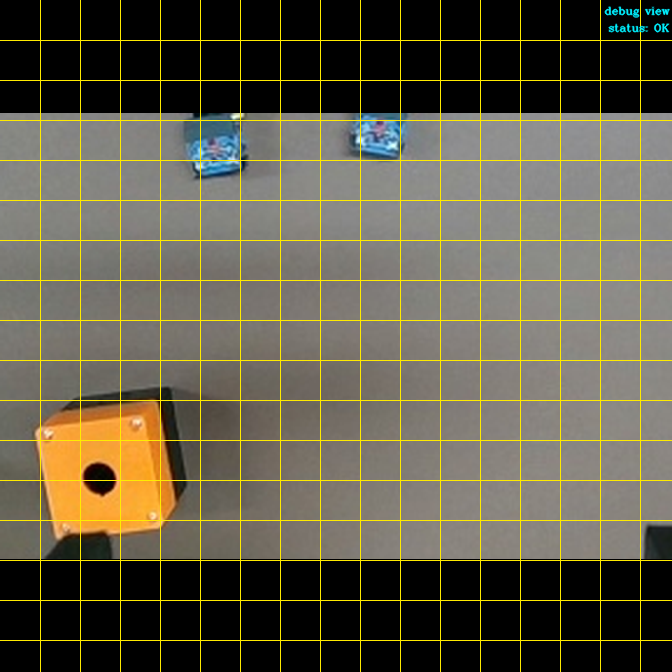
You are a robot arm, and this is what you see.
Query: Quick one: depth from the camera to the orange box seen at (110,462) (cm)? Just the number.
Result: 57.7
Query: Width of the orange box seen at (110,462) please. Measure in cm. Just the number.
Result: 8.5
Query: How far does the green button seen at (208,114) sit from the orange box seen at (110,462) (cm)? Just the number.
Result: 23.5
